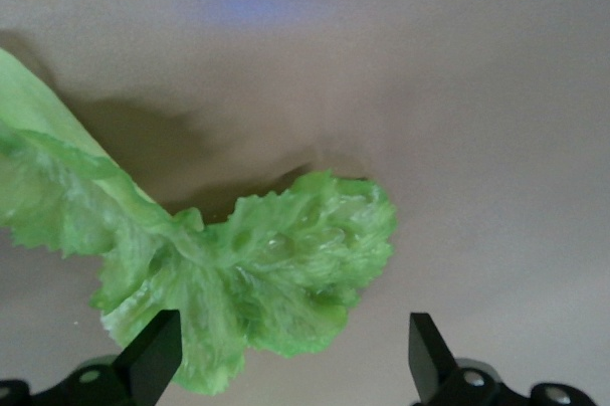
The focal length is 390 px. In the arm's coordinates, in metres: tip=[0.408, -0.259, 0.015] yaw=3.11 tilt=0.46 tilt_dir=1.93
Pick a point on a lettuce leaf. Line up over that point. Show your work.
Lettuce leaf: pixel (268, 278)
Going straight down, the gripper lands at: (295, 302)
Error right in the picture ≈ -0.010 m
Error up in the picture ≈ 0.015 m
Picture right, in the arm's axes = (cos(yaw), sin(yaw)) = (cos(3.11), sin(3.11)) = (-1.000, 0.032)
Picture up, in the arm's axes = (-sin(yaw), cos(yaw)) = (-0.032, -1.000)
Move = error right · picture right + error up · picture up = -0.010 · (-1.000, 0.032) + 0.015 · (-0.032, -1.000) = (0.010, -0.015) m
New position = tip + move = (0.408, -0.259) + (0.010, -0.015) = (0.418, -0.274) m
Length of the move = √(0.010² + (-0.015)²) = 0.018 m
Lined up already (within 0.02 m)? 0.018 < 0.02, so yes
